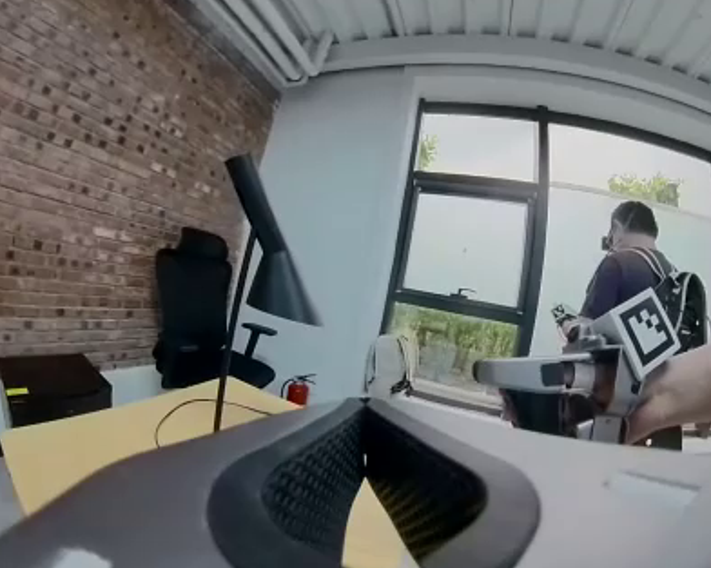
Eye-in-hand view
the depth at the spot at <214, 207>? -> About 172.3 centimeters from the camera.
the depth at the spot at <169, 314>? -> About 128.6 centimeters from the camera.
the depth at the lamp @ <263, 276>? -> About 41.4 centimeters from the camera.
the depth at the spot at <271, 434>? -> About 8.2 centimeters from the camera.
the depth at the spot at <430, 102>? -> About 188.3 centimeters from the camera.
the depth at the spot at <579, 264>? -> About 152.1 centimeters from the camera.
